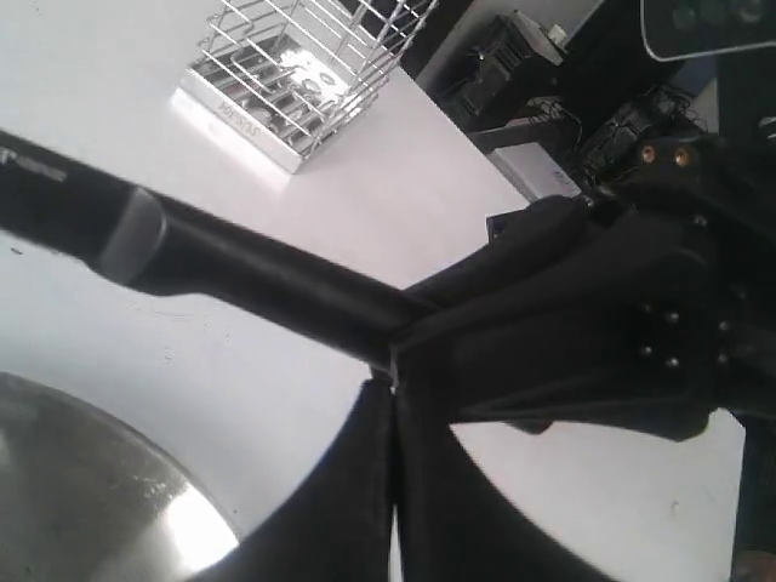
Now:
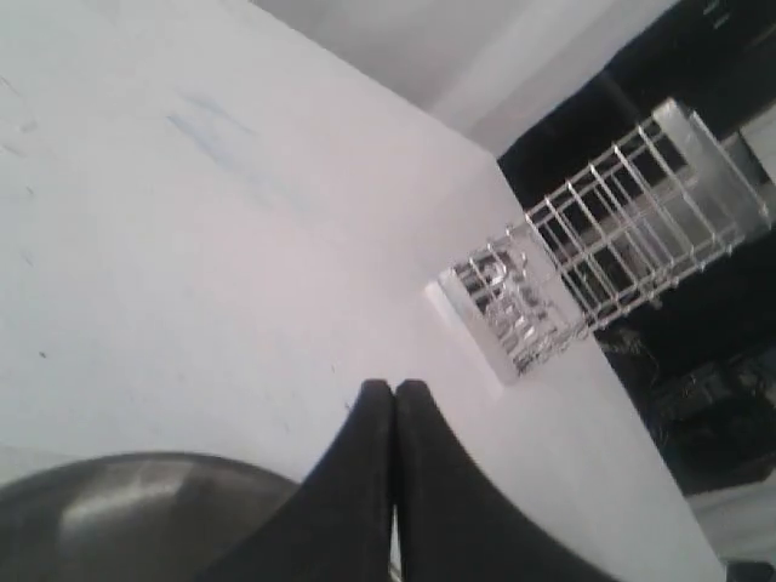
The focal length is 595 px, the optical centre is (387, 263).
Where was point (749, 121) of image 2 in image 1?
out of view
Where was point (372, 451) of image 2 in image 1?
on the gripper
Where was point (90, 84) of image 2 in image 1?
out of view
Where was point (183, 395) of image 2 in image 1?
out of view
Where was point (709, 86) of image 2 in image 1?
out of view
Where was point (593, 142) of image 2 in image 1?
out of view
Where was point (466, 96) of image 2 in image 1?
out of view
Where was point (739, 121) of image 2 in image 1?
out of view
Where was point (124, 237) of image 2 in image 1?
out of view
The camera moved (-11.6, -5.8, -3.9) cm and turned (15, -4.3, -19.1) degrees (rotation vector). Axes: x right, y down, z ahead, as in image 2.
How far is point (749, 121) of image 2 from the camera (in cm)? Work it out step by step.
Match in image 1: out of view, so can't triangulate
Estimated depth ~ 206.8 cm
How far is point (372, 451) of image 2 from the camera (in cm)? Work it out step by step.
Match in image 1: it moves with the camera, so can't triangulate
Estimated depth ~ 8.7 cm
